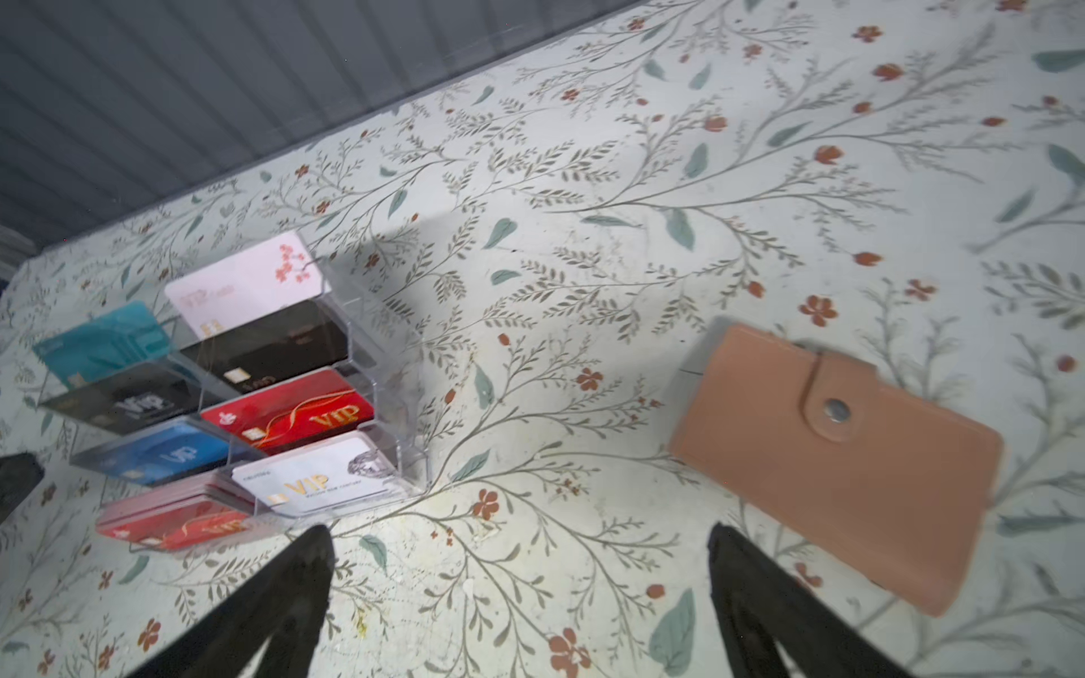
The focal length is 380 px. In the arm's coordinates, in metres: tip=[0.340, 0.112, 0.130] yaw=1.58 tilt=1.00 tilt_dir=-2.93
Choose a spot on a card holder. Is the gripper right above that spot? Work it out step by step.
Card holder: pixel (868, 467)
Where the gripper would land: (589, 551)
Offset right in the image ≈ 0.121 m
Offset up in the image ≈ 0.028 m
Image right, in the arm's axes = (cos(yaw), sin(yaw)) = (cos(1.58), sin(1.58)) = (-0.009, 1.000)
Image up, in the arm's axes = (-sin(yaw), cos(yaw)) = (-1.000, -0.009)
Move = offset right · image right + offset up · image up = 0.121 · (-0.009, 1.000) + 0.028 · (-1.000, -0.009) = (-0.029, 0.121) m
Target = tip + move = (0.340, 0.112) + (-0.029, 0.121) = (0.311, 0.233) m
Length of the move = √((-0.029)² + 0.121²) = 0.124 m
Lined up (within 0.02 m)? 0.124 ≥ 0.02, so no
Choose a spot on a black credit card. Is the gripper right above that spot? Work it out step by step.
Black credit card: pixel (291, 342)
Where the gripper would land: (589, 551)
Offset right in the image ≈ -0.140 m
Offset up in the image ≈ 0.093 m
Image right, in the arm's axes = (cos(yaw), sin(yaw)) = (cos(1.58), sin(1.58)) = (-0.009, 1.000)
Image up, in the arm's axes = (-sin(yaw), cos(yaw)) = (-1.000, -0.009)
Move = offset right · image right + offset up · image up = -0.140 · (-0.009, 1.000) + 0.093 · (-1.000, -0.009) = (-0.092, -0.141) m
Target = tip + move = (0.340, 0.112) + (-0.092, -0.141) = (0.248, -0.029) m
Length of the move = √((-0.092)² + (-0.141)²) = 0.168 m
Lined up (within 0.02 m)? 0.168 ≥ 0.02, so no
